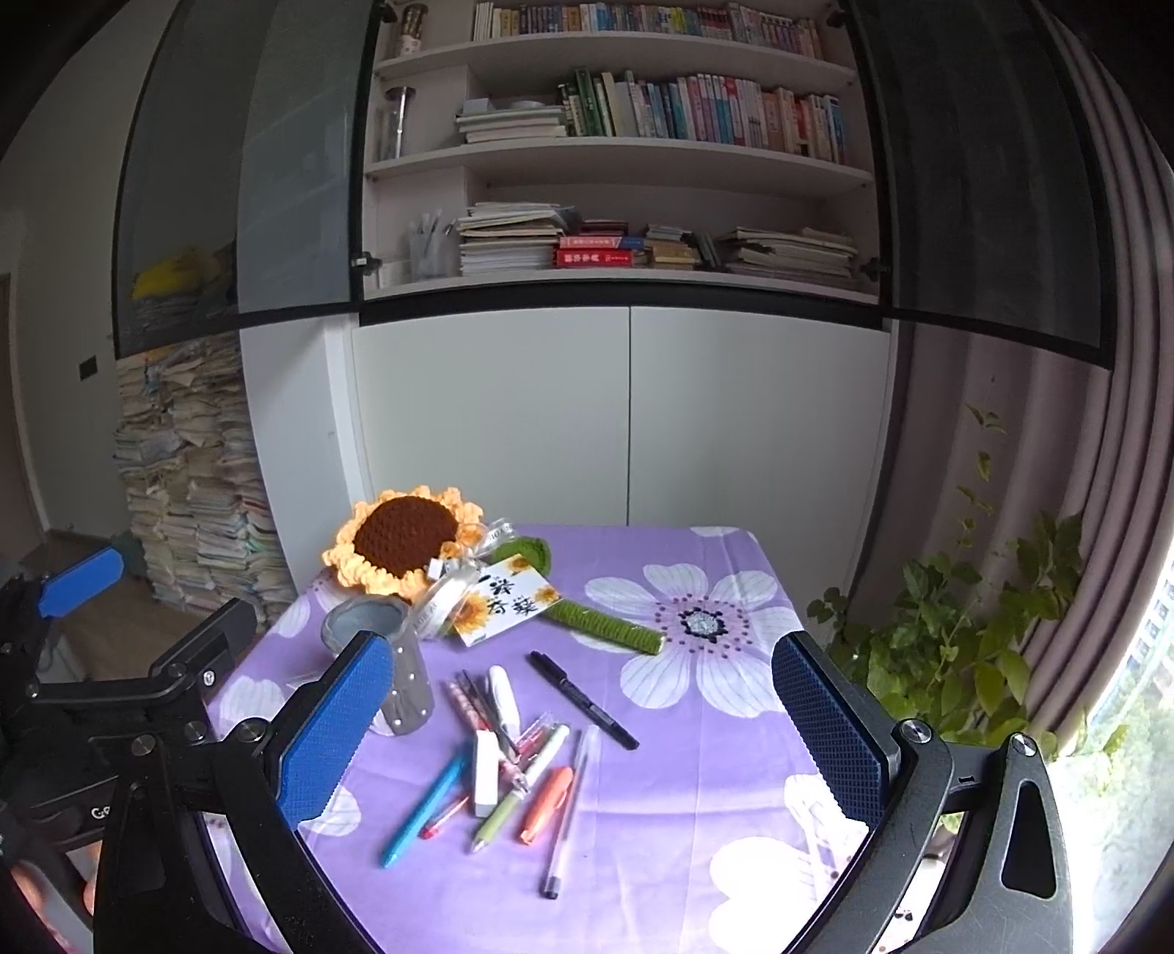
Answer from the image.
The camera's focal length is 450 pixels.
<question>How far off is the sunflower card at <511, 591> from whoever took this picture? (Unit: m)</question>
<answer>about 0.462 m</answer>
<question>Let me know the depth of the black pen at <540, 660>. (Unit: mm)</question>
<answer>about 400 mm</answer>
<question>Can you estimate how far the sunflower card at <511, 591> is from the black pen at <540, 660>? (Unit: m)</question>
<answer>about 0.089 m</answer>
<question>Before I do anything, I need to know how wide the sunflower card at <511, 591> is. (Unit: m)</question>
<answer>about 0.104 m</answer>
